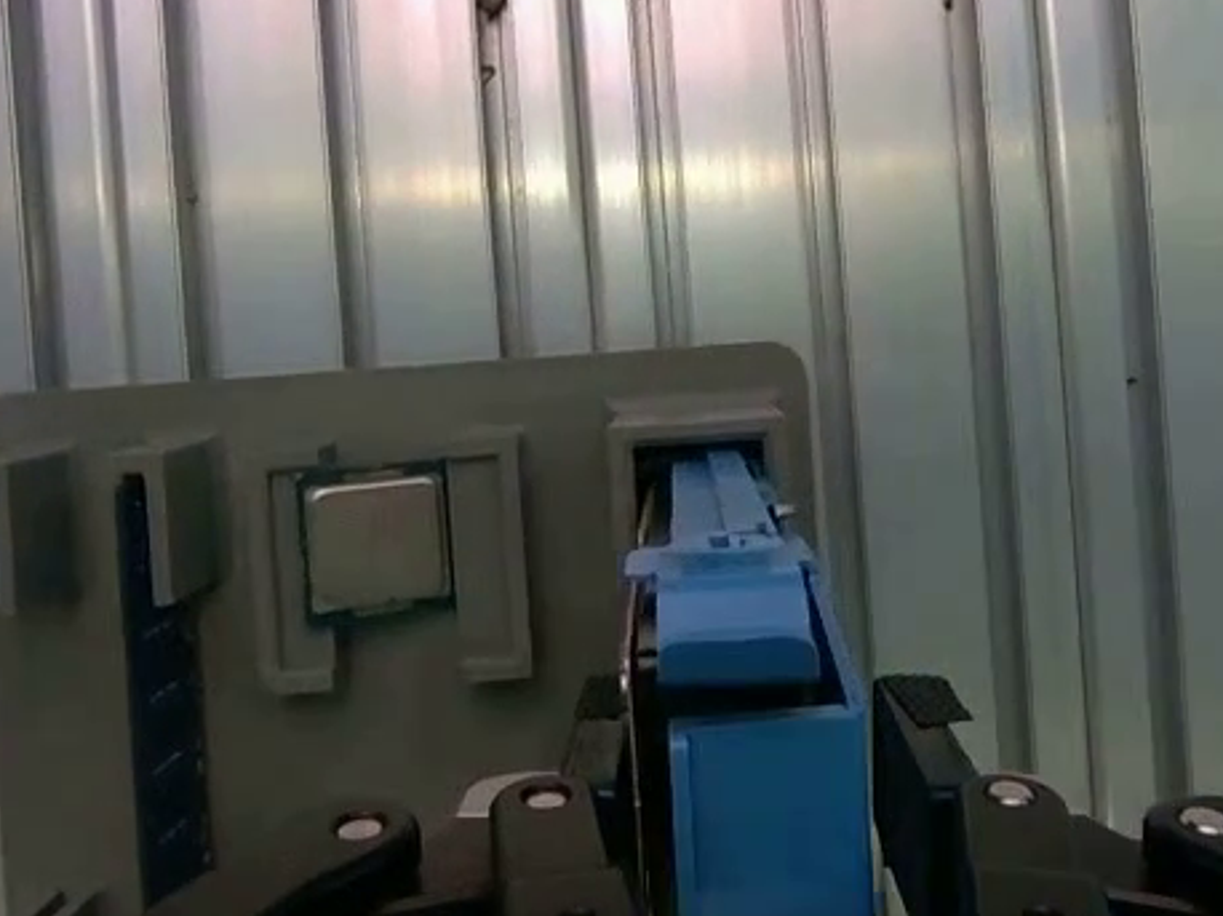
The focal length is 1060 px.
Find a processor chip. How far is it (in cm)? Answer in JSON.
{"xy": [375, 543], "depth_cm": 25.1}
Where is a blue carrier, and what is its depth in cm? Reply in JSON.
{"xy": [743, 695], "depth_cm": 11.7}
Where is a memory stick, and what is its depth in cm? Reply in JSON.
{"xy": [156, 695], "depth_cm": 24.1}
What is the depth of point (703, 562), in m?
0.14
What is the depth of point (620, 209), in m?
0.27
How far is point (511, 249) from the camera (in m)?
0.27
